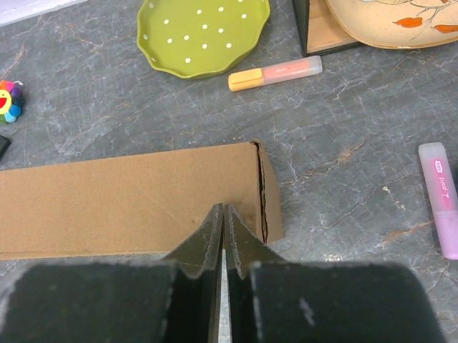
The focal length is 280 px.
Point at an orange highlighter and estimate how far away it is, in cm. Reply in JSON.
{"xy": [275, 71], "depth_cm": 34.9}
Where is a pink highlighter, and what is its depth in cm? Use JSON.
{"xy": [444, 196], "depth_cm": 27.7}
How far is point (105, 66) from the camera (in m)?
0.437
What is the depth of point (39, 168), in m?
0.196
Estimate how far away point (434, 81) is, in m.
0.316
